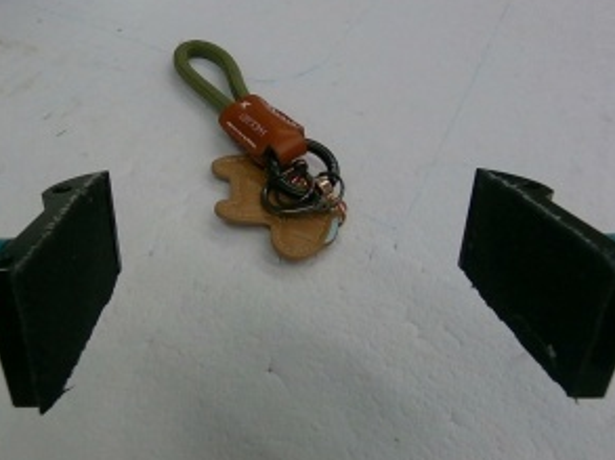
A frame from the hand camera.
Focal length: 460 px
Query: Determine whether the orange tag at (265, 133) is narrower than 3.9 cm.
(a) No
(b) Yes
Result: b
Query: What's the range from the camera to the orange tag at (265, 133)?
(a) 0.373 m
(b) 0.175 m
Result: b
